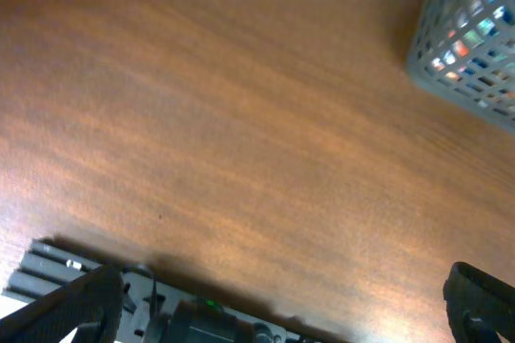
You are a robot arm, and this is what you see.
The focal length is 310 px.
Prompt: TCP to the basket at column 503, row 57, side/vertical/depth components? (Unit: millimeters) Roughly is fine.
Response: The fingertips need to go 248 mm right, 34 mm up and 318 mm forward.

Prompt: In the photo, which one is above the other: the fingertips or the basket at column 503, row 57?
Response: In the photo, the basket at column 503, row 57 is above the fingertips.

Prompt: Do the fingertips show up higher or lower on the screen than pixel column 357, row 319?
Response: The fingertips are higher in the image.

